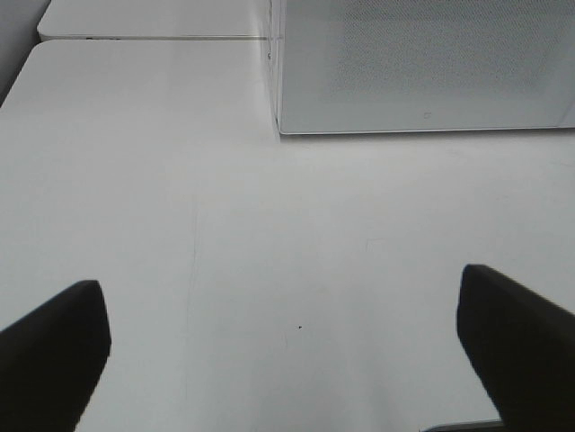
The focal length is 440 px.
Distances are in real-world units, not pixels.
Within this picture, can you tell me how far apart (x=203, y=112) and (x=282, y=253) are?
0.769 ft

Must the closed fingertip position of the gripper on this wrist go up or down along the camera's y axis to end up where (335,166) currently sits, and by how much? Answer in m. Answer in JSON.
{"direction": "up", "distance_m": 0.065}

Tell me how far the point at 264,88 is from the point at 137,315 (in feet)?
1.14

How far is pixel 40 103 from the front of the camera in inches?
22.17

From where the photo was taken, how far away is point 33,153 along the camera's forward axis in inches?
19.86

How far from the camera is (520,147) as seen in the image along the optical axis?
54.2 cm

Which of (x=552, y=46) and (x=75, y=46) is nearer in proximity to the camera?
(x=552, y=46)

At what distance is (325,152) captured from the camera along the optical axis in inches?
20.57

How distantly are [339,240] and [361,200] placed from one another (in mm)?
61

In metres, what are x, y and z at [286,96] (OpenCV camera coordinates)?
(0.000, -0.106, 0.473)

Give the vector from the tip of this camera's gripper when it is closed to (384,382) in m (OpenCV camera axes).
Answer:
(0.078, 0.114, 0.229)

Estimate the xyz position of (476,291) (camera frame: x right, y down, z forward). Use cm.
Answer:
(4.8, 2.4, 11.2)

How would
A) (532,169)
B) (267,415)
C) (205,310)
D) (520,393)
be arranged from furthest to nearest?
(532,169) > (205,310) > (267,415) > (520,393)

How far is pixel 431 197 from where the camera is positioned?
48.1cm

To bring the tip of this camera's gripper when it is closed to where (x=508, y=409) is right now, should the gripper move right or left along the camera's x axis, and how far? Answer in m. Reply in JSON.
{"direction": "right", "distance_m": 0.050}

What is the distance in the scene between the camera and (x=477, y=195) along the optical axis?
19.12 inches

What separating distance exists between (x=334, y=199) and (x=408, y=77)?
0.499 ft

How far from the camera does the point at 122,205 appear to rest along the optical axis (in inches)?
18.05

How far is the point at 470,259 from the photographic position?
43.0 centimetres

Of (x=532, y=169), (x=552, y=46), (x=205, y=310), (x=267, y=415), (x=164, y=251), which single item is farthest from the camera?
(x=532, y=169)

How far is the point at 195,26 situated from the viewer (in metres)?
0.71

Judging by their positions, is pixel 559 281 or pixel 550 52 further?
pixel 550 52

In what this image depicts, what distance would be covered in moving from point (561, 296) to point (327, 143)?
282mm

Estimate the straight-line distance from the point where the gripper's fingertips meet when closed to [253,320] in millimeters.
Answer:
271

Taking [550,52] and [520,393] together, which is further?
[550,52]

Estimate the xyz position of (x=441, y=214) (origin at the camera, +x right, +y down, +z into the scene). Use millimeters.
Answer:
(163, 19, 466)

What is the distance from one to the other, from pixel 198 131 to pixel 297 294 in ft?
0.82
